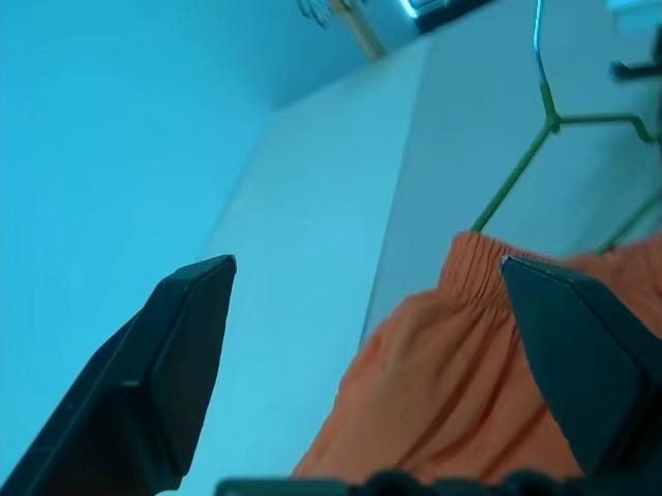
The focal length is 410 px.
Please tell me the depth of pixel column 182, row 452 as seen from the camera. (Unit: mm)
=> Roughly 70 millimeters.
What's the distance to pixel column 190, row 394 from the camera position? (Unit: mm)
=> 72 millimeters.
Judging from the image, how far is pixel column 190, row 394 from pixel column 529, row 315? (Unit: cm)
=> Roughly 7.5 centimeters in a straight line.
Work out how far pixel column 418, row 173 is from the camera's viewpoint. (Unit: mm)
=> I'd estimate 472 millimeters.
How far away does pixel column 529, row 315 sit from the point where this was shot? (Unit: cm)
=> Somewhere near 9.4 centimeters.
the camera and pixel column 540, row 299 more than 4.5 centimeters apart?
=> yes
